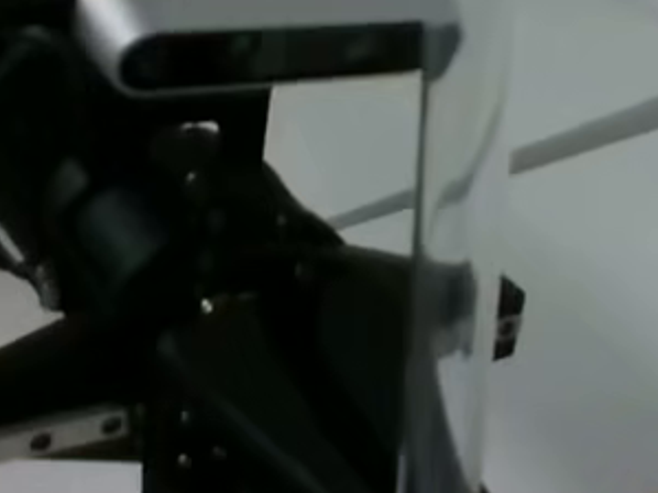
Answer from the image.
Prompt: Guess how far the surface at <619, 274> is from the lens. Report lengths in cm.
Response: 71.0 centimeters.

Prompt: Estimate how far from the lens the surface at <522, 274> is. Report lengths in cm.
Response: 72.8 centimeters.

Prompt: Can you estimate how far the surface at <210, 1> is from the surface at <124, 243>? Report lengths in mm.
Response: 60 millimeters.

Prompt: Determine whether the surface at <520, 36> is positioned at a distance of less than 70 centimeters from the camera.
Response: No.

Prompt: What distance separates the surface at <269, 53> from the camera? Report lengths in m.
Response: 0.287 meters.

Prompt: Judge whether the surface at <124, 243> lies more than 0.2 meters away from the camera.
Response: Yes.

